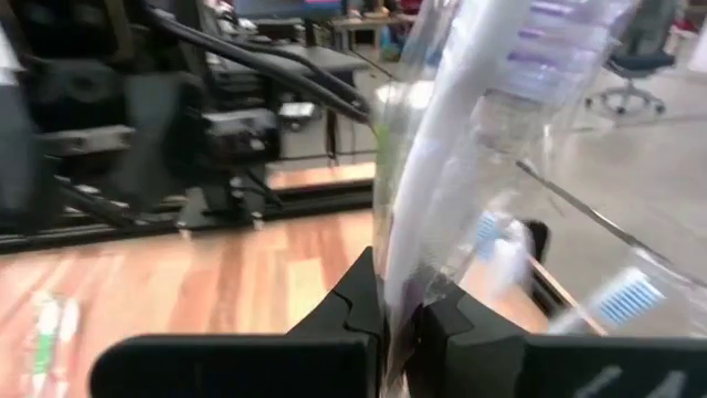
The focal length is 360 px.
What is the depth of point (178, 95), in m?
0.17
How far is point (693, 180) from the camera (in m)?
2.32
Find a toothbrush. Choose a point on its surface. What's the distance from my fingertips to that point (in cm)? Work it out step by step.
Where the fingertips would meet: at (388, 259), depth: about 10.9 cm
Toothbrush: at (630, 296), depth: about 17.4 cm
Forward = object depth - fingertip depth = 17.4 - 10.9 = 6.5 cm
Right of the fingertips: about 12.6 cm
Down from the fingertips: about 3.0 cm
Distance = sqrt(forward^2 + right^2 + down^2) = sqrt(6.5^2 + 12.6^2 + 3.0^2) = 14.5 cm
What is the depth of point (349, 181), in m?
0.62
